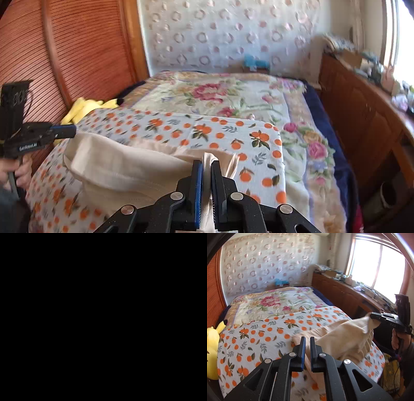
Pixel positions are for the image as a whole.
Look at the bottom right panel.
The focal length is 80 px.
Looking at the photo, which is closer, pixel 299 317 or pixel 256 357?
pixel 256 357

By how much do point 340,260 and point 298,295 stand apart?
150.0 centimetres

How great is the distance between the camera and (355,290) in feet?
3.744

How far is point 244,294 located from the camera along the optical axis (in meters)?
1.353

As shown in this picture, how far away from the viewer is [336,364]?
6.5cm

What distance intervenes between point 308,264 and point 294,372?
2162 mm

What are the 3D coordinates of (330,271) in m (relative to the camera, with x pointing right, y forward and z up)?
(0.505, 1.520, 1.102)

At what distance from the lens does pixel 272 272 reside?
1436 millimetres

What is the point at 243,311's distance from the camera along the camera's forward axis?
0.648 meters

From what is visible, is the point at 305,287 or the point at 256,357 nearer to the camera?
the point at 256,357

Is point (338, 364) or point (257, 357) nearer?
point (338, 364)

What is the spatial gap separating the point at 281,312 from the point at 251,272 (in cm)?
140.8

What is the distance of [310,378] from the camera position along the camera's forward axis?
17.0 centimetres

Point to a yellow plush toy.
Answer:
[213,340]

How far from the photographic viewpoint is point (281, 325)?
0.943 feet

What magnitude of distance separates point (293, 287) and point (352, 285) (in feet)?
3.800

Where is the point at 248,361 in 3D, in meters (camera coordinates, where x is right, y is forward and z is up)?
(-0.173, 0.157, -0.120)

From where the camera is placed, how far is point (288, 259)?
140.2 cm
